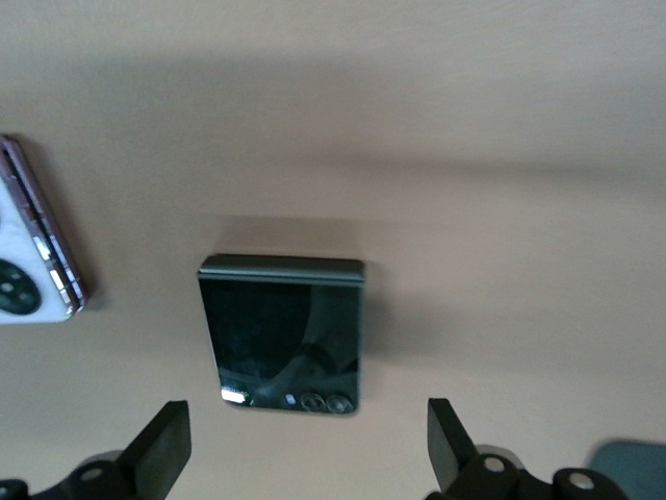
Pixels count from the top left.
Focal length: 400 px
How much is the width of the small squarish black phone located at (284, 333), in cm? Leave out the unit. -> 6.7
So how far is the small squarish black phone located at (284, 333) from the lilac-white phone located at (32, 261), in cm? Leave out the unit. -> 11.3
